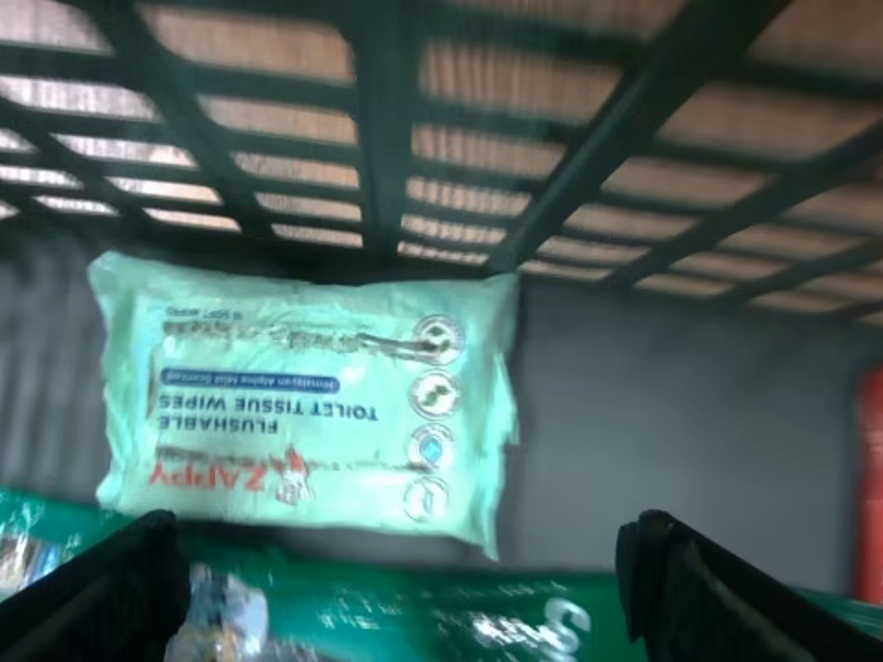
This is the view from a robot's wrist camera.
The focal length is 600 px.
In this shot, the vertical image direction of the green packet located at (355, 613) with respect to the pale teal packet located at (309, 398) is down.
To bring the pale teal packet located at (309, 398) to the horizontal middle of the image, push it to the right.
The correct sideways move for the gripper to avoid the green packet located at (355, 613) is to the right.
